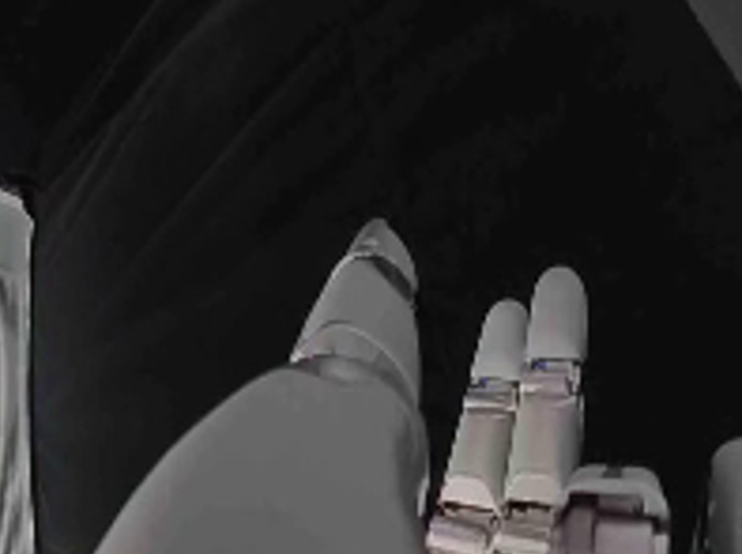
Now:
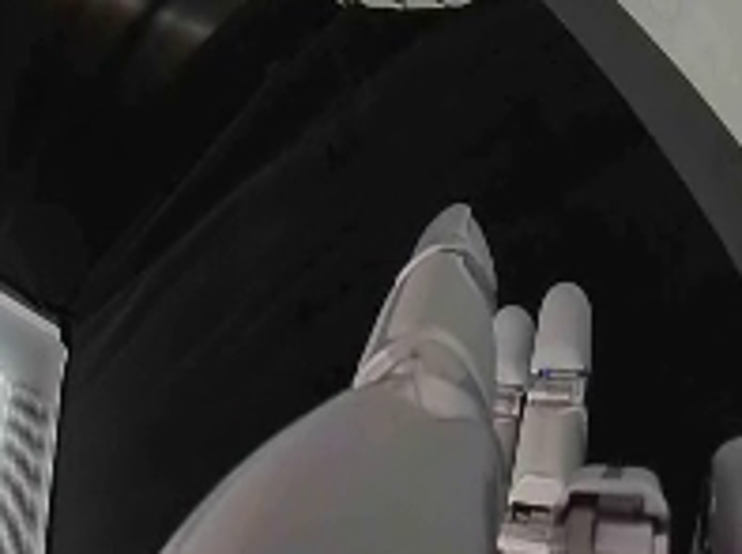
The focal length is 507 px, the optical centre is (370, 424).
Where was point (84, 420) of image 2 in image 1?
[56, 288]
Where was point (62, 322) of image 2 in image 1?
[24, 192]
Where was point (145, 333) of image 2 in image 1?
[110, 183]
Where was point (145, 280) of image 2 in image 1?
[106, 132]
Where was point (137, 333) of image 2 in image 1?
[102, 185]
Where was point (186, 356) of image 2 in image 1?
[153, 195]
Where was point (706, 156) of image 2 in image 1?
out of view
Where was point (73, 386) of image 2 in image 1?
[41, 256]
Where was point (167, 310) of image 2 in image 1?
[131, 156]
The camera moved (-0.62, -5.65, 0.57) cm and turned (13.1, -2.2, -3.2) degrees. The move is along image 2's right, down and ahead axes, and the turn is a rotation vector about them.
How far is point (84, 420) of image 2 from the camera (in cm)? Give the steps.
In image 1: (56, 288)
Lens distortion: too large to triangulate
Depth by eye ≈ 126.6 cm
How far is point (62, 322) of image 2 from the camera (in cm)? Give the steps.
In image 1: (24, 192)
Lens distortion: too large to triangulate
Depth by eye ≈ 152.9 cm
